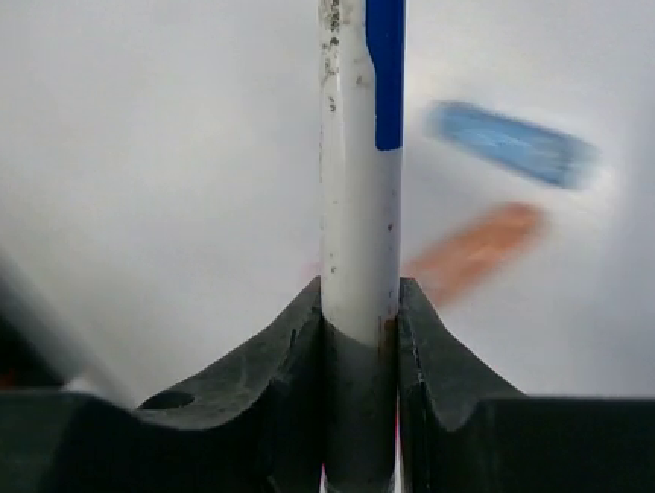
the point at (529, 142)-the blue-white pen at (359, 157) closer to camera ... The blue-white pen at (359, 157).
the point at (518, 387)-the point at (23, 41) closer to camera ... The point at (518, 387).
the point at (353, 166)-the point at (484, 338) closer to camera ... The point at (353, 166).
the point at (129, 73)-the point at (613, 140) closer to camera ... The point at (613, 140).
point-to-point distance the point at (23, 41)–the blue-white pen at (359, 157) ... 54 centimeters.
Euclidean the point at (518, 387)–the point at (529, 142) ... 13 centimeters.
